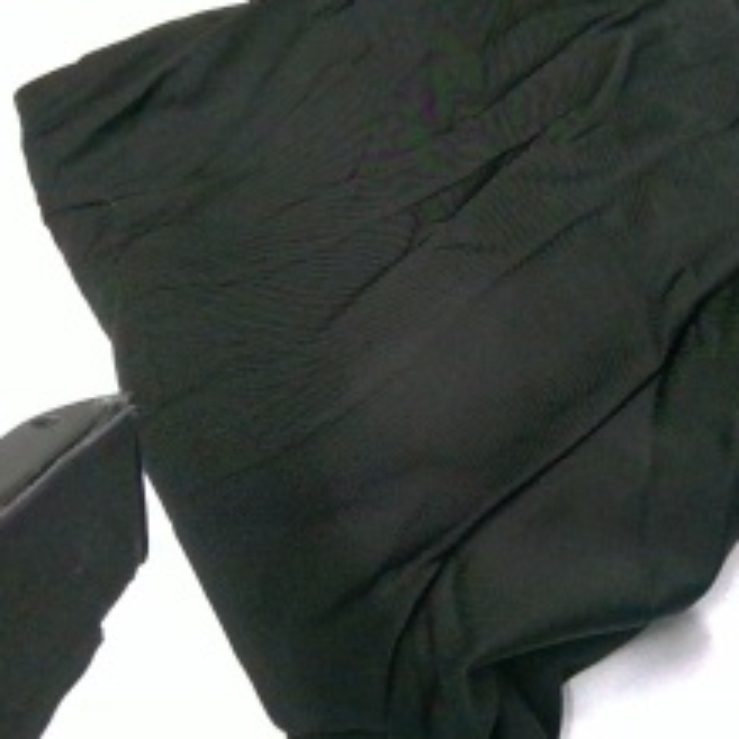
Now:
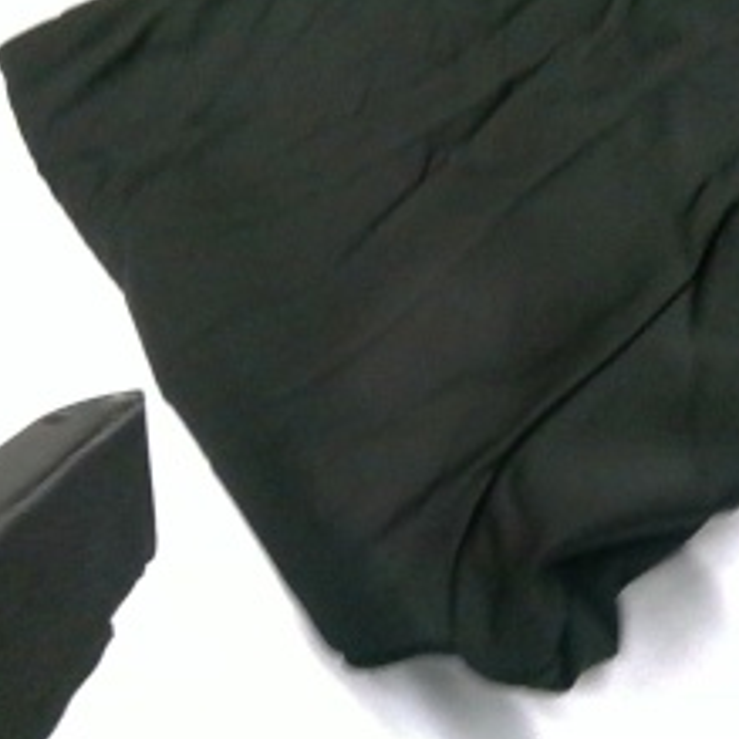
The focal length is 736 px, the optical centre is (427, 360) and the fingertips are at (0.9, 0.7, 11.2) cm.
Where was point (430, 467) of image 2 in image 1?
[380, 553]
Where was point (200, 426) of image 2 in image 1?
[168, 487]
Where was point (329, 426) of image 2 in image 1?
[287, 502]
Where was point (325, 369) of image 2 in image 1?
[292, 441]
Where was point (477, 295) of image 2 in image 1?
[445, 376]
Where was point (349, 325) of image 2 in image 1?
[319, 398]
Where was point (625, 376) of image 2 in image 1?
[583, 468]
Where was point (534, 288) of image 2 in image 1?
[502, 372]
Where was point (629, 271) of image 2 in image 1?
[596, 360]
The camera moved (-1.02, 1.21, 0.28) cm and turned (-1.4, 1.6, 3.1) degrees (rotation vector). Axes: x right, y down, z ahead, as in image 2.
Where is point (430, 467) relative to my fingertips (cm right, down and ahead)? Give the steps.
In image 1: (380, 553)
Lens distortion: small
Without the rotation = (380, 553) rotated by (1.4, -1.6, -3.1) degrees = (370, 537)
Parallax in y = 537 - 467 = 70 px
Pixels from centre = 537 - 360 = 177 px
Depth = (focal length * move down - pixels from centre * move ahead) / parallax = (736 * 1.21 - 177 * 0.28) / 70 = (890.56 - 49.56) / 70 = 841 / 70 = 12.0 cm
Right of the camera = (x - centre x) * depth / focal length = (430 - 427) * 12.0 / 736 = 0.0 cm
Down from the camera = (y - centre y) * depth / focal length = (467 - 360) * 12.0 / 736 = 1.7 cm
Offset = (right, down, depth) - fingertips = (0.0, 1.7, 12.0) - (0.9, 0.7, 11.2) = (-0.9, 1.0, 0.8) cm
If I closed now, would that point be between the fingertips? maybe
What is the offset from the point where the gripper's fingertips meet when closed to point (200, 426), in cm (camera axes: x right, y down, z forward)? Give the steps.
In image 1: (168, 487)
Lens distortion: small
Without the rotation = (168, 487) rotated by (1.4, -1.6, -3.1) degrees = (153, 484)
Parallax in y = 484 - 426 = 58 px
Pixels from centre = 484 - 360 = 124 px
Depth = (focal length * move down - pixels from centre * move ahead) / parallax = (736 * 1.21 - 124 * 0.28) / 58 = (890.56 - 34.72) / 58 = 855.84 / 58 = 14.8 cm
Right of the camera = (x - centre x) * depth / focal length = (200 - 427) * 14.8 / 736 = -4.6 cm
Down from the camera = (y - centre y) * depth / focal length = (426 - 360) * 14.8 / 736 = 1.3 cm
Offset = (right, down, depth) - fingertips = (-4.6, 1.3, 14.8) - (0.9, 0.7, 11.2) = (-5.5, 0.6, 3.6) cm
If I closed now, would that point be between the fingertips? no
